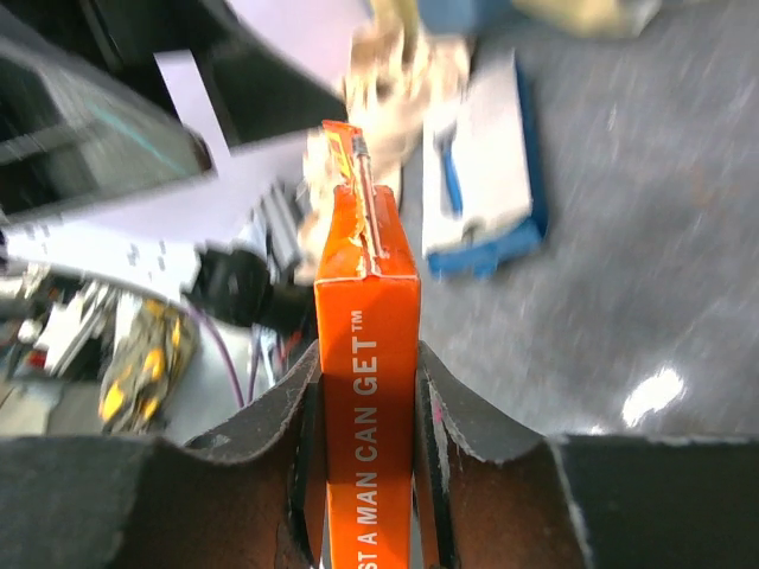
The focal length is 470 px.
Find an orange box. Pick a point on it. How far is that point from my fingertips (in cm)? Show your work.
Where the fingertips would meet: pixel (371, 350), depth ≈ 14.9 cm
Orange box: pixel (368, 285), depth ≈ 10.3 cm
Forward = object depth - fingertip depth = 10.3 - 14.9 = -4.6 cm
Right of the fingertips ≈ 0.0 cm
Down from the fingertips ≈ -2.1 cm
Distance = √(forward² + right² + down²) = √((-4.6)² + 0.0² + (-2.1)²) = 5.1 cm
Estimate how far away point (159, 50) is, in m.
0.219
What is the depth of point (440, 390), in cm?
9.9
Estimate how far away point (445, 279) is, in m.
0.459
